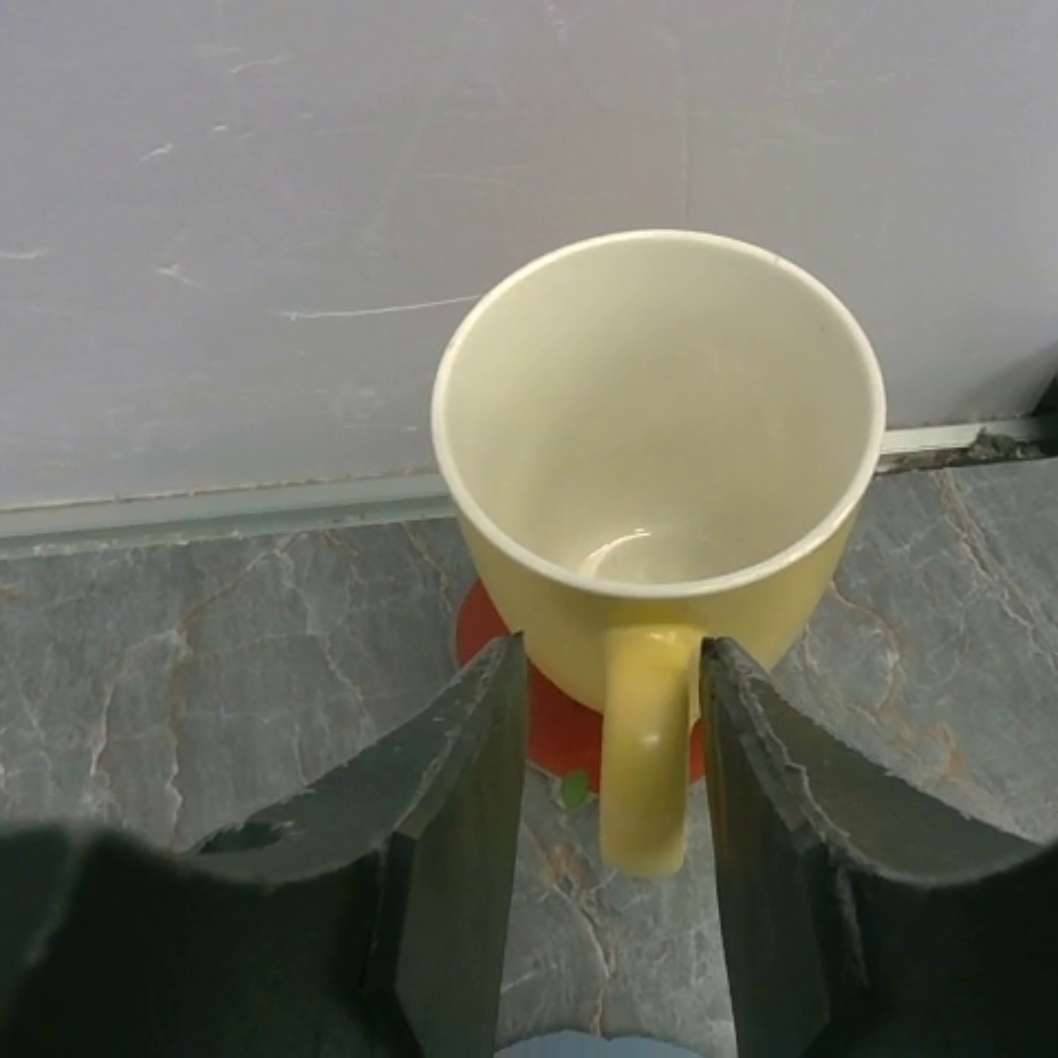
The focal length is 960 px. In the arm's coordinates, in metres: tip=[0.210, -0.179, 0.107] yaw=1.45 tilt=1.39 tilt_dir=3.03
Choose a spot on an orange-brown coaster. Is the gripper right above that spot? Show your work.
Orange-brown coaster: pixel (563, 726)
Going straight down, the gripper lands at: (611, 659)
Error right in the image ≈ -0.016 m
Error up in the image ≈ 0.015 m, ignoring height (the point only appears below the landing spot because of the viewpoint)
Image right, in the arm's axes = (cos(yaw), sin(yaw)) = (cos(1.45), sin(1.45)) = (0.121, 0.993)
Image up, in the arm's axes = (-sin(yaw), cos(yaw)) = (-0.993, 0.121)
Move = error right × image right + error up × image up = -0.016 × (0.121, 0.993) + 0.015 × (-0.993, 0.121) = (-0.017, -0.014) m
Target = tip + move = (0.210, -0.179) + (-0.017, -0.014) = (0.193, -0.193) m
Length of the move = √((-0.017)² + (-0.014)²) = 0.022 m
Lined up (within 0.02 m)? 0.022 ≥ 0.02, so no
